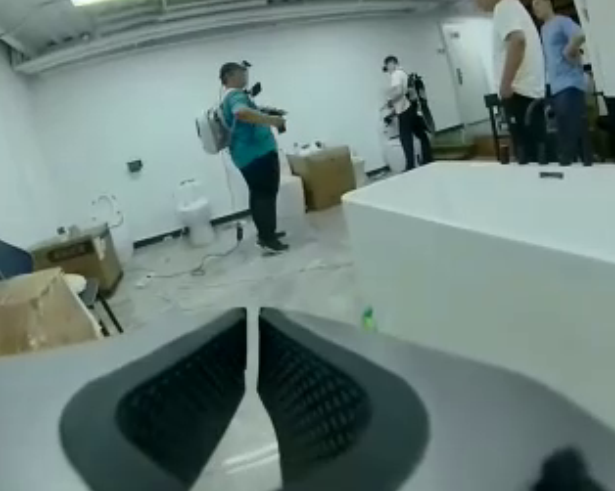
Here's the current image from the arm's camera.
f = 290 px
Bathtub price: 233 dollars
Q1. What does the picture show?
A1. A gripper's dark jaws point into a white-walled room with a large white tub, cardboard boxes, toilets and several people standing around.

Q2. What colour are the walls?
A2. The walls are white.

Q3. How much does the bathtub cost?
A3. The bathtub costs 233 dollars.

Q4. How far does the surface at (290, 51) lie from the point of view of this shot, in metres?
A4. Its depth is about 3.55 metres.

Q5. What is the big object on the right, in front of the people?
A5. A white bathtub

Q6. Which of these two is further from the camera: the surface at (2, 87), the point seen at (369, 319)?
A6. It would be the surface at (2, 87).

